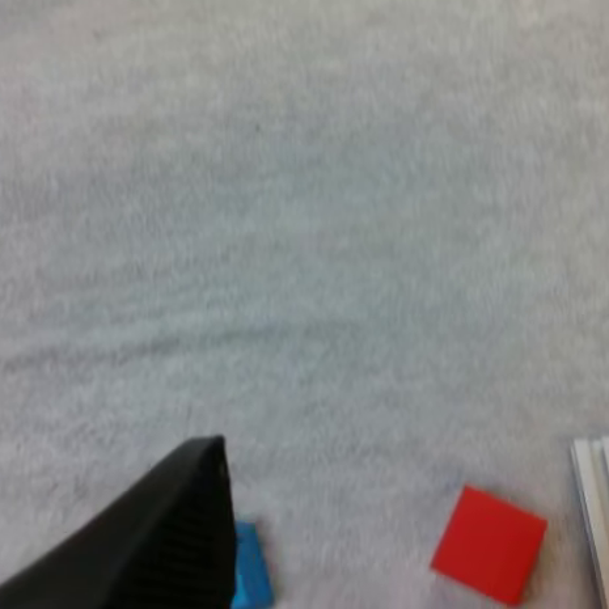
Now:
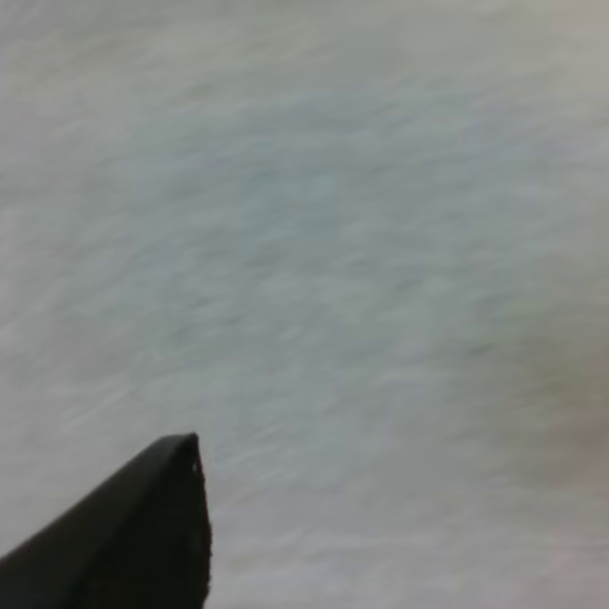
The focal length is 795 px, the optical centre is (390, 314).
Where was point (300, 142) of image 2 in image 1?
[164, 60]
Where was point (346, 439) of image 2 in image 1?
[208, 236]
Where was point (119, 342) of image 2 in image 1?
[41, 201]
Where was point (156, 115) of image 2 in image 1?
[61, 57]
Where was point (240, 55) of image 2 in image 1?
[119, 13]
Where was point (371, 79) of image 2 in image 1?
[210, 17]
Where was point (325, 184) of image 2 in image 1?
[183, 83]
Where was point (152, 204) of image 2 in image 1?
[61, 112]
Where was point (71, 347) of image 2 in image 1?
[5, 210]
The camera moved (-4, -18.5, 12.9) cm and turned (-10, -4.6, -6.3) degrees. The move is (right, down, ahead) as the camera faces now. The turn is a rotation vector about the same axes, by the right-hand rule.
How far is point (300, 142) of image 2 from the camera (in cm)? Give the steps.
Same point in image 1: (164, 60)
Lens distortion: small
With the camera's turn undone = (164, 60) rotated by (10, 4.6, 6.3) degrees = (255, -119)
Shift in y = -119 - 142 = -261 px
Pixels from centre = -119 - 314 = -433 px
Depth = (focal length × move down - pixels from centre × move ahead) / shift = (795 × (-18.5) - (-433) × 12.9) / (-261) = (-14707.5 - (-5585.7)) / (-261) = -9121.8 / (-261) = 34.9 cm
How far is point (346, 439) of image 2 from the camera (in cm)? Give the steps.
Same point in image 1: (208, 236)
Lens distortion: small
With the camera's turn undone = (208, 236) rotated by (10, 4.6, 6.3) degrees = (287, 78)
Shift in y = 78 - 439 = -361 px
Pixels from centre = 78 - 314 = -236 px
Depth = (focal length × move down - pixels from centre × move ahead) / shift = (795 × (-18.5) - (-236) × 12.9) / (-361) = (-14707.5 - (-3044.4)) / (-361) = -11663.1 / (-361) = 32.3 cm
